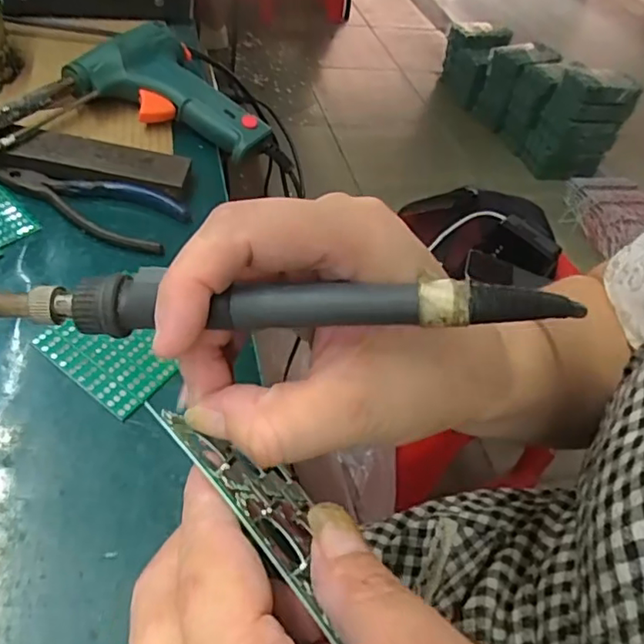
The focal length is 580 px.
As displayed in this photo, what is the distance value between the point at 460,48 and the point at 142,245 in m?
2.24

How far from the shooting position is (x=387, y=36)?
2596 mm

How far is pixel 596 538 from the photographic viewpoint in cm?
21.8

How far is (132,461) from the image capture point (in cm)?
26.3

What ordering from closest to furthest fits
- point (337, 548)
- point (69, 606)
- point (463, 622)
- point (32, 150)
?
point (337, 548)
point (69, 606)
point (463, 622)
point (32, 150)

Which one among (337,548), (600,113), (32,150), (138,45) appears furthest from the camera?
(600,113)

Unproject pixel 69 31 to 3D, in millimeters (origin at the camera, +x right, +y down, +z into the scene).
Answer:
(-224, -259, 468)

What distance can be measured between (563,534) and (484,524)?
0.06 meters

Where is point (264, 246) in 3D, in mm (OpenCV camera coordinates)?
(-16, -21, 160)

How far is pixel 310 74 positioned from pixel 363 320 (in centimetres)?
216.5

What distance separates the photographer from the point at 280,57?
2.10 meters

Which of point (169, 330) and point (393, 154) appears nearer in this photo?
point (169, 330)

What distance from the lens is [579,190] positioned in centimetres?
183.2

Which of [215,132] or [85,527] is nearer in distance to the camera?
[85,527]

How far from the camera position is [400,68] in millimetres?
2355

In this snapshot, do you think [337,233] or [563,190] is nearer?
[337,233]

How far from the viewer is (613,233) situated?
1773 mm

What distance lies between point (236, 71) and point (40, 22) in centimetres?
162.4

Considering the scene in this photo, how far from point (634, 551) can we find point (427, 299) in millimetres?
107

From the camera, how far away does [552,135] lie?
1.87 meters

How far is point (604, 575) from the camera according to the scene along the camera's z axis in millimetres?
209

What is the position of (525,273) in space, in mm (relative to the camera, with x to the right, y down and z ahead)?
(251, -65, 749)
